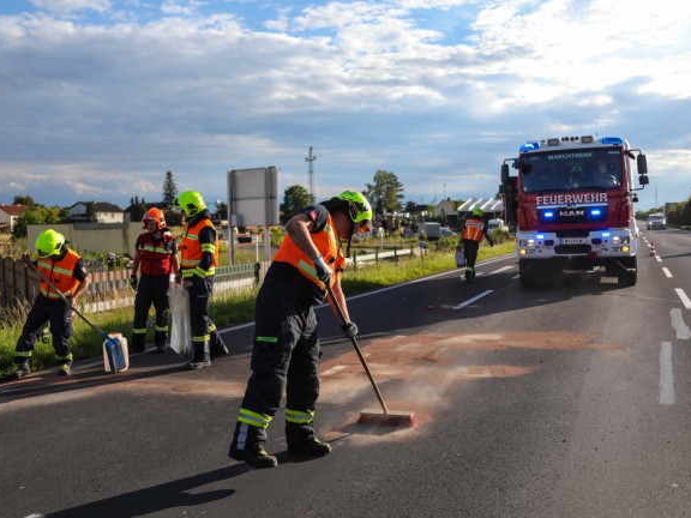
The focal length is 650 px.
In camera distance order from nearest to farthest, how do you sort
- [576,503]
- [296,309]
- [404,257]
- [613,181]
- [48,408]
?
[576,503] < [296,309] < [48,408] < [613,181] < [404,257]

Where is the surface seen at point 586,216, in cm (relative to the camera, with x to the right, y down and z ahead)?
(514, -91, 1404)

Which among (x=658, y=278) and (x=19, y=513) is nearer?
(x=19, y=513)

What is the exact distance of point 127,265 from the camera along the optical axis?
2242 cm

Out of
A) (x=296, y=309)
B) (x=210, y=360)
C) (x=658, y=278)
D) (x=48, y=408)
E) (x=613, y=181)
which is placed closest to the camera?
(x=296, y=309)

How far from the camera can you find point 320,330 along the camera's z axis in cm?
979

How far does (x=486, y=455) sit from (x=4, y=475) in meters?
3.25

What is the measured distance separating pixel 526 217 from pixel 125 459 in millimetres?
11726

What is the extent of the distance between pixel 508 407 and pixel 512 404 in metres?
0.10

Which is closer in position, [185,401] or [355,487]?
[355,487]

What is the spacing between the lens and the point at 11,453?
15.6 feet

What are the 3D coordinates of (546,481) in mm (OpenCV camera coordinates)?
(1236, 1370, 4044)

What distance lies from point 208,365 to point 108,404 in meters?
1.66

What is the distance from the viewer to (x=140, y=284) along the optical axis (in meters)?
8.14

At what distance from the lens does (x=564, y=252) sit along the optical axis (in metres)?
14.2

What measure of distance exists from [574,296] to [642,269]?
25.2ft

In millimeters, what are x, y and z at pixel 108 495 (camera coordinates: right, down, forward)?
(-1439, 1439, 3956)

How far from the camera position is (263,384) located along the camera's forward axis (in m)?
4.35

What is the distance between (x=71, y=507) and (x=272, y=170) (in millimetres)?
13905

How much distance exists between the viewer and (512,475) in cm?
415

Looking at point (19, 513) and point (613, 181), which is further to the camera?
point (613, 181)

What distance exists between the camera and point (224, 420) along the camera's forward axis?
17.8 feet

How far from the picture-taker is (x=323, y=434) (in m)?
5.03
